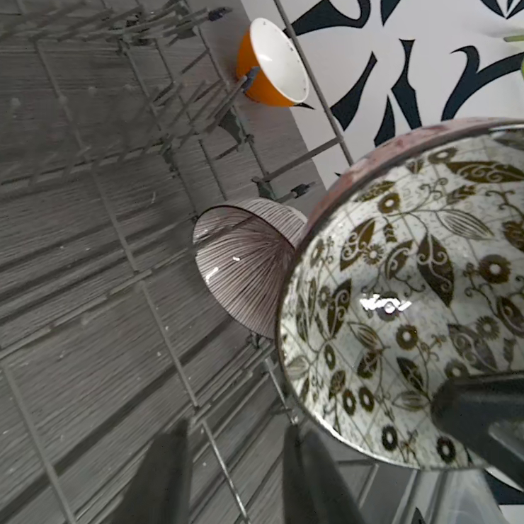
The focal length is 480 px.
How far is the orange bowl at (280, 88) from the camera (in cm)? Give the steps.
Real size ≈ 10.5 cm
Edge pixels: (250, 26), (287, 106)
Size in pixels = √((287 − 250)² + (106 − 26)²) = 88 px
Distance from the camera = focal length × real size / size in pixels = 480 × 10.5 / 88 = 57.3 cm
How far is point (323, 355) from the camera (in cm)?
17.7
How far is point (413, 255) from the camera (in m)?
0.184
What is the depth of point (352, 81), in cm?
71.8
